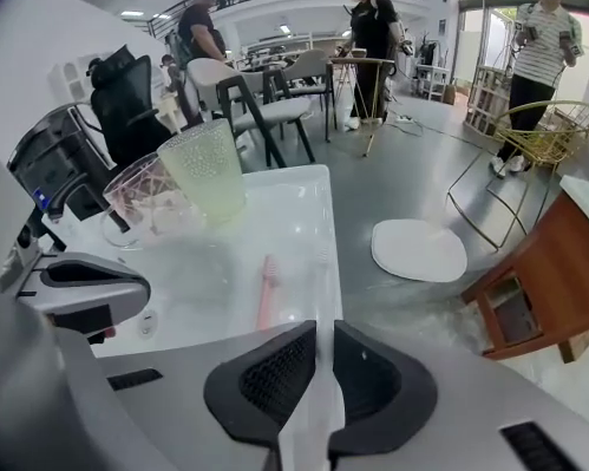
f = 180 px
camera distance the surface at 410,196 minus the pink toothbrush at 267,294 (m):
0.683
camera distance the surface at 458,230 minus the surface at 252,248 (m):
0.450
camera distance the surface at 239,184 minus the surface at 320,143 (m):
-1.218
